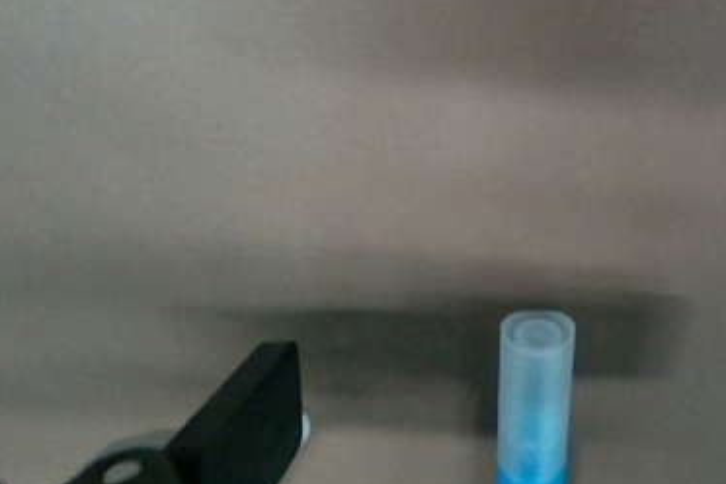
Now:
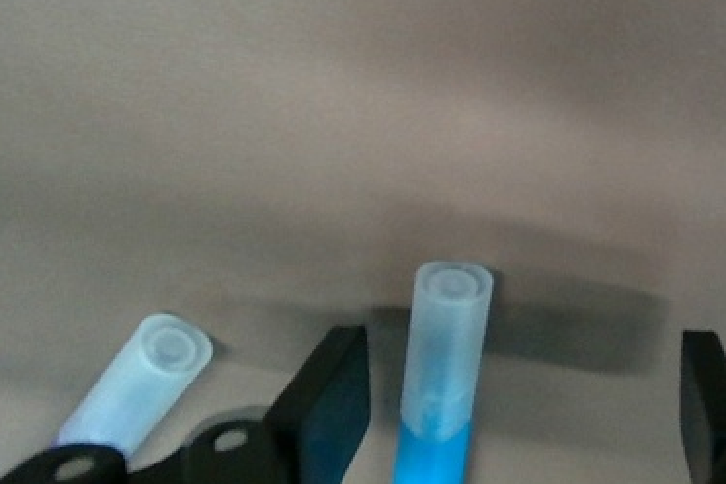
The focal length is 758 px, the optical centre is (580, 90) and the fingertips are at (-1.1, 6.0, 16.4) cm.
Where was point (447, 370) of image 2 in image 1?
[541, 418]
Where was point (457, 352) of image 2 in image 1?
[549, 400]
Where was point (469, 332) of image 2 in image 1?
[558, 380]
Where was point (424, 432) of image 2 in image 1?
[524, 479]
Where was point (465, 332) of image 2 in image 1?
[554, 380]
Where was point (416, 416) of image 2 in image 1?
[515, 465]
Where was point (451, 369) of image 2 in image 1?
[545, 417]
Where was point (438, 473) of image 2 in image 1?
out of view
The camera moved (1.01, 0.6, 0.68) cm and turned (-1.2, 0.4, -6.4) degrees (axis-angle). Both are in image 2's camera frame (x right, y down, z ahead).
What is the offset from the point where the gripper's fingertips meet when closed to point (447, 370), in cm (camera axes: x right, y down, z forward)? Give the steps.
Match in image 1: (541, 418)
Lens distortion: small
Without the rotation = (541, 418) rotated by (1.2, -0.4, 6.4) degrees = (501, 393)
Shift in x = 501 - 447 = 54 px
Pixels from centre = 501 - 580 = -79 px
Depth = (focal length * move right - pixels from centre * move ahead) / shift = (758 * 1.01 - (-79) * 0.68) / 54 = (765.58 - (-53.72)) / 54 = 819.3 / 54 = 15.2 cm
Right of the camera = (x - centre x) * depth / focal length = (447 - 580) * 15.2 / 758 = -2.7 cm
Down from the camera = (y - centre y) * depth / focal length = (370 - 90) * 15.2 / 758 = 5.6 cm
Offset = (right, down, depth) - fingertips = (-2.7, 5.6, 15.2) - (-1.1, 6.0, 16.4) = (-1.6, -0.4, -1.2) cm
Would closing now pinch that exact spot? yes
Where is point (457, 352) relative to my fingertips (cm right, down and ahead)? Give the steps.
Match in image 1: (549, 400)
Lens distortion: small
Without the rotation = (549, 400) rotated by (1.2, -0.4, 6.4) degrees = (511, 376)
Shift in x = 511 - 457 = 54 px
Pixels from centre = 511 - 580 = -69 px
Depth = (focal length * move right - pixels from centre * move ahead) / shift = (758 * 1.01 - (-69) * 0.68) / 54 = (765.58 - (-46.92)) / 54 = 812.5 / 54 = 15.0 cm
Right of the camera = (x - centre x) * depth / focal length = (457 - 580) * 15.0 / 758 = -2.4 cm
Down from the camera = (y - centre y) * depth / focal length = (352 - 90) * 15.0 / 758 = 5.2 cm
Offset = (right, down, depth) - fingertips = (-2.4, 5.2, 15.0) - (-1.1, 6.0, 16.4) = (-1.3, -0.8, -1.4) cm
Would closing now pinch that exact spot? yes
